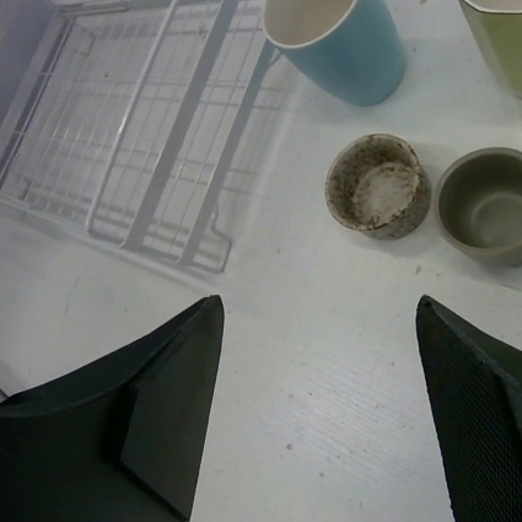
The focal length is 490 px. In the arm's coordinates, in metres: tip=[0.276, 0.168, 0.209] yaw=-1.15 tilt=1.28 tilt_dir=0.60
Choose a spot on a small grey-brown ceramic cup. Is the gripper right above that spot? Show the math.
Small grey-brown ceramic cup: at (493, 202)
Where the gripper would land: (475, 356)
Offset right in the picture ≈ 0.024 m
Offset up in the picture ≈ 0.098 m
Picture right, in the arm's axes = (cos(yaw), sin(yaw)) = (cos(-1.15), sin(-1.15)) = (0.408, -0.913)
Picture up, in the arm's axes = (-sin(yaw), cos(yaw)) = (0.913, 0.408)
Move = offset right · picture right + offset up · picture up = 0.024 · (0.408, -0.913) + 0.098 · (0.913, 0.408) = (0.099, 0.018) m
Goal = tip + move = (0.276, 0.168) + (0.099, 0.018) = (0.375, 0.186) m
Length of the move = √(0.099² + 0.018²) = 0.101 m
Lined up (within 0.02 m)? 0.101 ≥ 0.02, so no
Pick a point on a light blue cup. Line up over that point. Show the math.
Light blue cup: at (329, 49)
Where the gripper would land: (475, 356)
Offset right in the picture ≈ -0.052 m
Offset up in the picture ≈ 0.193 m
Picture right, in the arm's axes = (cos(yaw), sin(yaw)) = (cos(-1.15), sin(-1.15)) = (0.408, -0.913)
Picture up, in the arm's axes = (-sin(yaw), cos(yaw)) = (0.913, 0.408)
Move = offset right · picture right + offset up · picture up = -0.052 · (0.408, -0.913) + 0.193 · (0.913, 0.408) = (0.155, 0.126) m
Goal = tip + move = (0.276, 0.168) + (0.155, 0.126) = (0.431, 0.294) m
Length of the move = √(0.155² + 0.126²) = 0.200 m
Lined up to begin with (within 0.02 m)? 0.200 ≥ 0.02, so no
